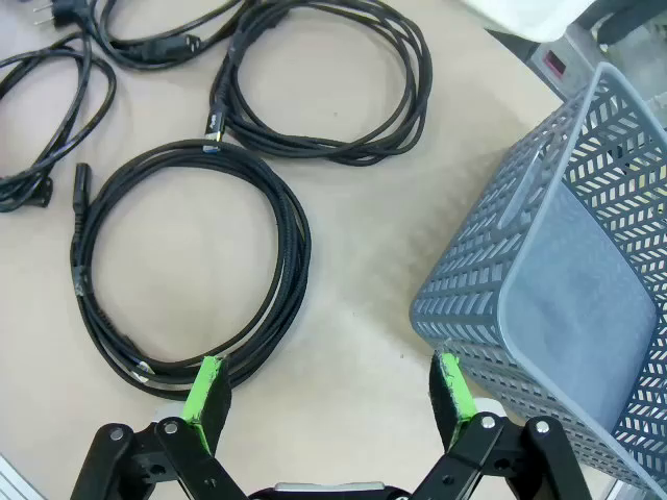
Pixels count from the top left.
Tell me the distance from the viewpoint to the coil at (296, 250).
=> 243 mm
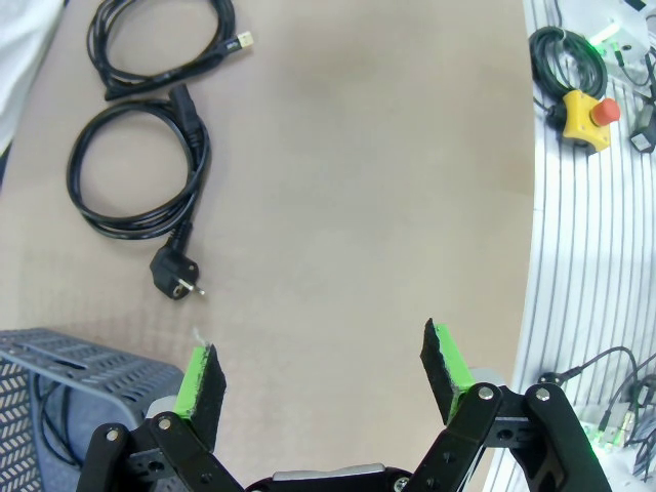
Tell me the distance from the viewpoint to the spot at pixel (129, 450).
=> 83 mm
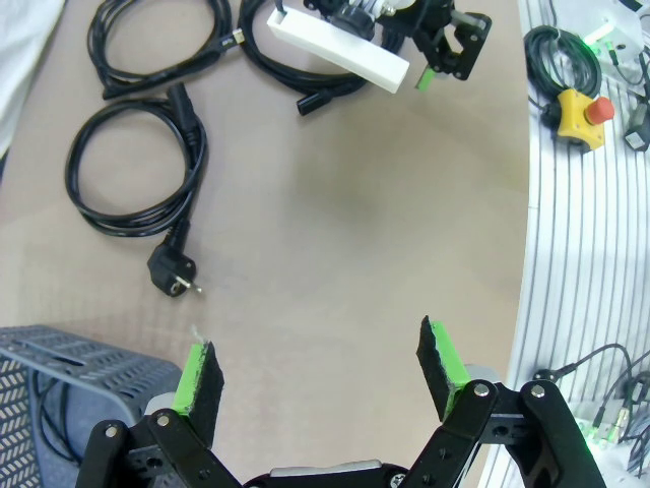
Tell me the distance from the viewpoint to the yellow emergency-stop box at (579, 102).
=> 436 mm
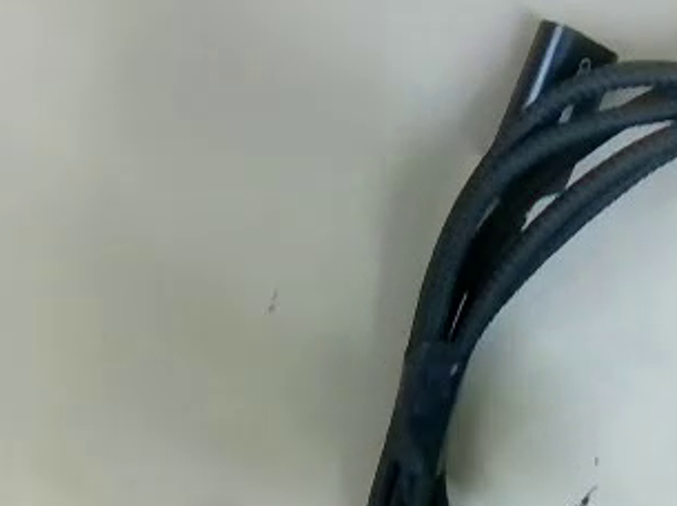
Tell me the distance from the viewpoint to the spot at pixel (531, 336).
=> 168 mm
